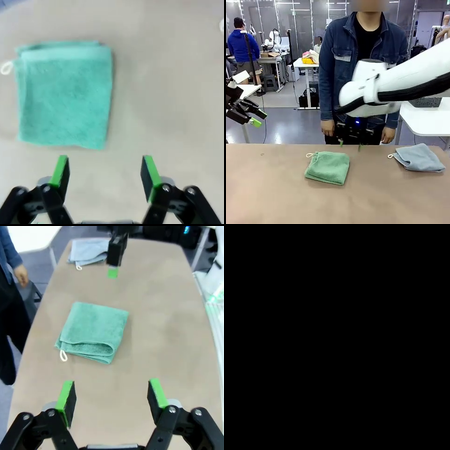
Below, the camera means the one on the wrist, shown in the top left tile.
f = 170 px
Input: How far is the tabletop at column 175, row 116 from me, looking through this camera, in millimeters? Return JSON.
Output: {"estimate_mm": 277}
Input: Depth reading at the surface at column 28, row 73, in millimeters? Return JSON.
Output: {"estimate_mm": 278}
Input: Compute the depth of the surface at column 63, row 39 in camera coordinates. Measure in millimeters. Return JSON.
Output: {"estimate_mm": 269}
